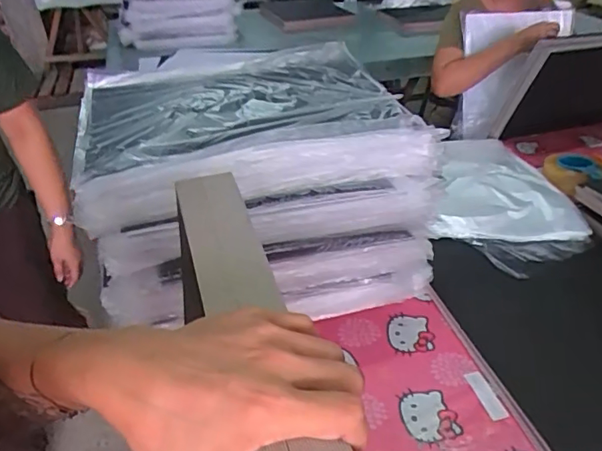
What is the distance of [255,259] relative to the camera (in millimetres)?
380

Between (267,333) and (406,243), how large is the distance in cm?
54.4

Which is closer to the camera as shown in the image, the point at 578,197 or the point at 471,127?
the point at 578,197

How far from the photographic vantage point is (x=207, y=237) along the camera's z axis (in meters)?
0.409

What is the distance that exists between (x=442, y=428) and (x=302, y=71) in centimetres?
66.8

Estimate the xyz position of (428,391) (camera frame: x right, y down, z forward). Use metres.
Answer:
(0.184, 0.239, 0.748)

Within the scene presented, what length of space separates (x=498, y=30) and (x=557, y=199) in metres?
0.890

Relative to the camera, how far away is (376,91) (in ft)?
3.085

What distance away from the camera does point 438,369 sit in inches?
30.81

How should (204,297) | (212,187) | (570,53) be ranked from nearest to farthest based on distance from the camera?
(204,297) < (212,187) < (570,53)

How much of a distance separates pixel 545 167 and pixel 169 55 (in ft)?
5.390

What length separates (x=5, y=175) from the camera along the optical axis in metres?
1.185

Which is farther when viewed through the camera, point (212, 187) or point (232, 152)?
point (232, 152)

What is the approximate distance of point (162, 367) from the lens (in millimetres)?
258

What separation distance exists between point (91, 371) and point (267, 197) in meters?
0.460

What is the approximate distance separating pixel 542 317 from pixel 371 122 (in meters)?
0.496

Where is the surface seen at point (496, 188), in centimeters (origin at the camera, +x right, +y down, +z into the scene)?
(45.5, -8.6, 120.8)

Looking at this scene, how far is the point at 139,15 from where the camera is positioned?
2.410 metres

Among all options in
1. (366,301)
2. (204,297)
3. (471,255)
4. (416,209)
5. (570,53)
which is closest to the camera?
(204,297)

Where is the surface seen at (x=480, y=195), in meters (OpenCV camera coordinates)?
(0.412, -0.070, 1.195)

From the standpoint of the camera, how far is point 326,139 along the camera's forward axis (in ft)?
2.417

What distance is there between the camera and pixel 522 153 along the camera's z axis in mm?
1519

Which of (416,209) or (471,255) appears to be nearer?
(416,209)
